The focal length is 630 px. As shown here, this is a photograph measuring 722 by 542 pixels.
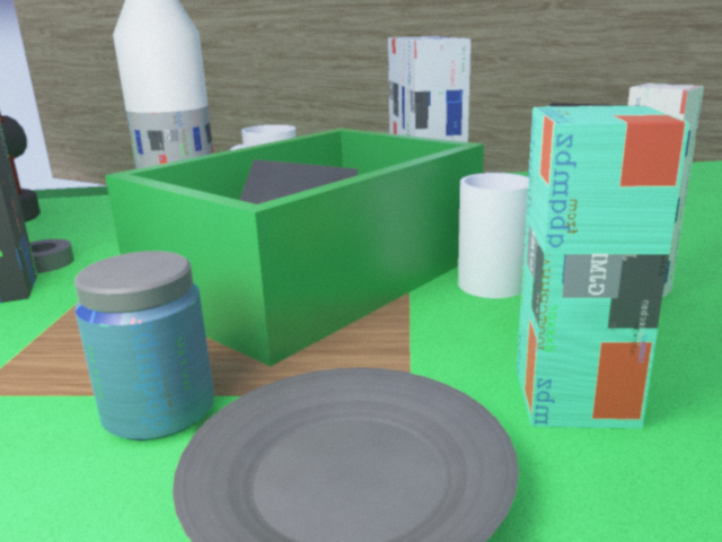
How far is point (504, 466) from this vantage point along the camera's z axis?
0.330 metres

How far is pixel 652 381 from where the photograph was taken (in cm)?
43.3

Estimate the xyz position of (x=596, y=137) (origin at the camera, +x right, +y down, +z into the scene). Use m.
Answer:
(0.122, -0.069, 0.321)

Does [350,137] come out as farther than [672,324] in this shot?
Yes

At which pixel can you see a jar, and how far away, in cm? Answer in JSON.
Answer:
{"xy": [144, 343], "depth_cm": 36.4}

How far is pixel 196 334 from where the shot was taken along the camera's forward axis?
0.389 metres

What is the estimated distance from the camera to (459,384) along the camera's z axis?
439mm

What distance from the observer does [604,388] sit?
1.230 feet

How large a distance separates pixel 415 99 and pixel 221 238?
324 mm

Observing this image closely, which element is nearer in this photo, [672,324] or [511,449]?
[511,449]

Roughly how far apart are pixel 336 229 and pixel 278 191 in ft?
0.421

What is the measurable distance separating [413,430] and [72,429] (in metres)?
0.219

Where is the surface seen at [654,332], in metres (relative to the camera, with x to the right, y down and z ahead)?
(0.170, 0.036, 0.358)

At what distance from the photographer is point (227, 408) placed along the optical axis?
38.9 cm

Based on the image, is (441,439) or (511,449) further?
(441,439)

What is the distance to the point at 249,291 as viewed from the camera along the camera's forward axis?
0.460 m

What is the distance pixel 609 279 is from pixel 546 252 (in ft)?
0.130

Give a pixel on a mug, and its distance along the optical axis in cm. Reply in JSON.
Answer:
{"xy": [492, 234], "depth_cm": 55.1}

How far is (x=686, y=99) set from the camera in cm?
48.3
